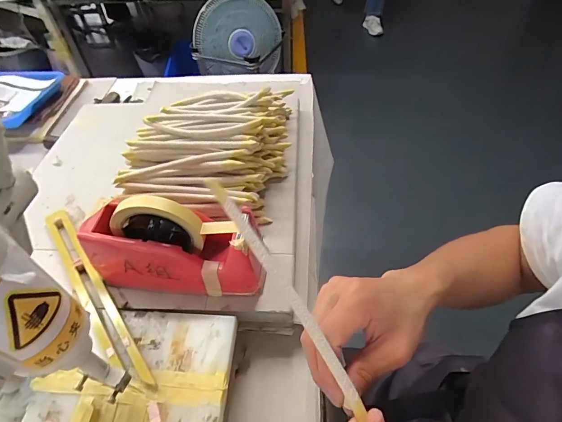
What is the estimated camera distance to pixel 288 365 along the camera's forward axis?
423mm

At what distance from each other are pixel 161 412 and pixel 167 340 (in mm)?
73

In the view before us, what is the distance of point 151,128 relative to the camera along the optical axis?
0.508 metres

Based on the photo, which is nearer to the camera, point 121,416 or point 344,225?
point 121,416

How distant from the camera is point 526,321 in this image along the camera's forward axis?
0.310 metres

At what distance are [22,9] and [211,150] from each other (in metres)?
1.769

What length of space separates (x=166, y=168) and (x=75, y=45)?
177.2cm

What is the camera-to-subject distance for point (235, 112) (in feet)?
1.631

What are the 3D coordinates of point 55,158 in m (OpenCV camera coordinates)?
(-0.388, -0.090, 0.597)

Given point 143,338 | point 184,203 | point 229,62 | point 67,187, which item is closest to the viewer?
point 143,338

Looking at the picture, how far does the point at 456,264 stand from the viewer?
14.53 inches

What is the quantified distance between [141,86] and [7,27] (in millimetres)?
1590

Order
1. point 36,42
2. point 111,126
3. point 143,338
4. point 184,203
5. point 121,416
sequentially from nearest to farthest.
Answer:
point 121,416
point 143,338
point 184,203
point 111,126
point 36,42

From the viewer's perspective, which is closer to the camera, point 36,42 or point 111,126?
point 111,126

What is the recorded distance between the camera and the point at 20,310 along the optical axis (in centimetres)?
20.0

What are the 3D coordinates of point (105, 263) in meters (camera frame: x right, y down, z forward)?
(-0.204, 0.061, 0.404)

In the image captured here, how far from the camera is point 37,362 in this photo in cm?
22.8

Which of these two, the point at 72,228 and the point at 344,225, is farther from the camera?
the point at 344,225

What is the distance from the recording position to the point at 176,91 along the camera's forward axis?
0.775m

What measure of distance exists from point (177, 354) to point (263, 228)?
0.191m

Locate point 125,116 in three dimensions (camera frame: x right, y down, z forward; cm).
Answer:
(-30.4, -18.5, 68.2)

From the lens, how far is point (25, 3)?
61.15 inches

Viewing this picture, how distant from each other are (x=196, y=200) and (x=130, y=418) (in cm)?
25.1
